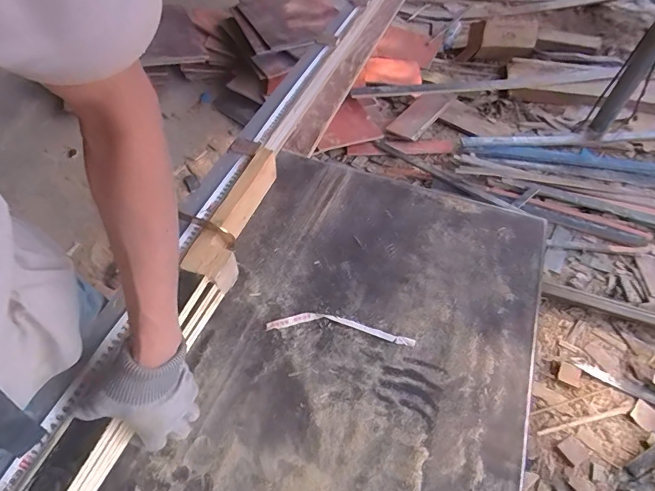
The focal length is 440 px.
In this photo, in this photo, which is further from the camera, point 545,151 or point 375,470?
point 545,151

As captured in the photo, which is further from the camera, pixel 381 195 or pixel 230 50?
pixel 230 50

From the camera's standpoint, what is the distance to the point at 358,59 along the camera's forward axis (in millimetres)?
1098

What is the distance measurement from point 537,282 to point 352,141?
131.0cm

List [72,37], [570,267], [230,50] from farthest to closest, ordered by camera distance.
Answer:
[230,50], [570,267], [72,37]

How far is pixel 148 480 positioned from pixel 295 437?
17.9 centimetres

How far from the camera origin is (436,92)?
2127 mm

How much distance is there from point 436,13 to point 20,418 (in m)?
2.710

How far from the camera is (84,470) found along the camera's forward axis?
0.468m

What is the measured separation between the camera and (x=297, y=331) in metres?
0.638

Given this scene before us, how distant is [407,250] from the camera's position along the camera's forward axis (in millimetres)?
734

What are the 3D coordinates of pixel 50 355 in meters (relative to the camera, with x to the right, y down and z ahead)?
(-0.282, 0.112, 0.446)

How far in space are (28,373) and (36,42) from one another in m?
0.331

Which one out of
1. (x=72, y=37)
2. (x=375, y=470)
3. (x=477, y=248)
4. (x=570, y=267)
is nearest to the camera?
(x=72, y=37)

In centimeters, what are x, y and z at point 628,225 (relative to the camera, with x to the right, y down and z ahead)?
(110.4, -7.4, 162.3)

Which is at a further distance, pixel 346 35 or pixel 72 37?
pixel 346 35

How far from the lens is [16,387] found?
0.415 meters

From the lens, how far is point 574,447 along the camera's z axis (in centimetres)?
60.9

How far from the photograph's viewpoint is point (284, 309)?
66.3cm

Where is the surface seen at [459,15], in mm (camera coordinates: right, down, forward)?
(737, -1282, 2449)

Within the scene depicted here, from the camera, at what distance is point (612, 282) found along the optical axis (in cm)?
148.6

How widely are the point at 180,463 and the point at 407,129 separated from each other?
1.875 meters

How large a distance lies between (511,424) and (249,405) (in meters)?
0.336
